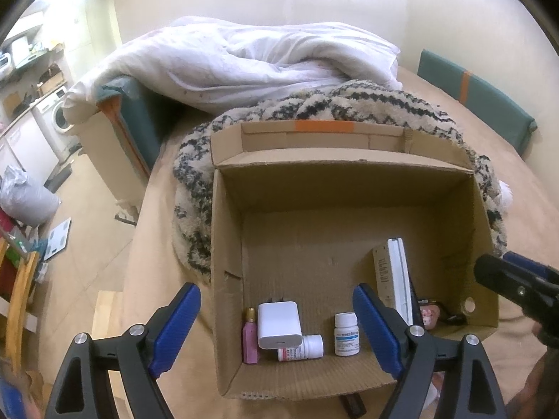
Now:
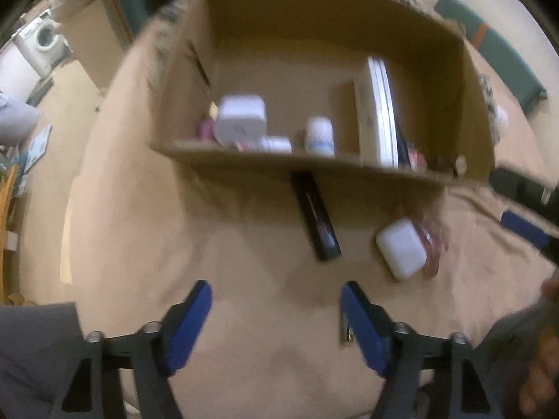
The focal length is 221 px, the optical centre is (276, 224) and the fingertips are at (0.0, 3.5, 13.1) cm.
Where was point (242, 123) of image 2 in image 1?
[282, 339]
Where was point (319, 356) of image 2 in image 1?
out of view
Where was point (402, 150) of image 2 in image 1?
[417, 314]
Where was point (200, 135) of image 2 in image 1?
[245, 344]
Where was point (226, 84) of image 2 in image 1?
[257, 277]
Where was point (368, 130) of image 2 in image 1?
[388, 310]
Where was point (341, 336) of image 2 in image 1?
out of view
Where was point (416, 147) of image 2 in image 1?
[430, 300]
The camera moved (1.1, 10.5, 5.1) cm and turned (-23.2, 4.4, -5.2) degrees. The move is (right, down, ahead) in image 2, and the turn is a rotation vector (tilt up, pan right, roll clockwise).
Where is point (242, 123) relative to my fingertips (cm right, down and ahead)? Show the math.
Same point in image 1: (282, 339)
Lens distortion: too large to triangulate
Depth ≈ 16.2 cm
Right of the camera ≈ -2.7 cm
Down from the camera ≈ -8.1 cm
Offset = (right, down, depth) - fingertips = (-2.7, -8.1, 16.2) - (0.0, 3.5, 13.1) = (-2.7, -11.6, 3.1) cm
Between the fingers? no
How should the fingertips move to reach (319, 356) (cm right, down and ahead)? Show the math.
Same point in image 1: out of view, so can't triangulate
Depth ≈ 16.5 cm
Right of the camera ≈ 3.8 cm
Down from the camera ≈ 11.5 cm
Offset = (right, down, depth) - fingertips = (3.8, 11.5, 16.5) - (0.0, 3.5, 13.1) = (3.8, 8.0, 3.4) cm
Between the fingers? no
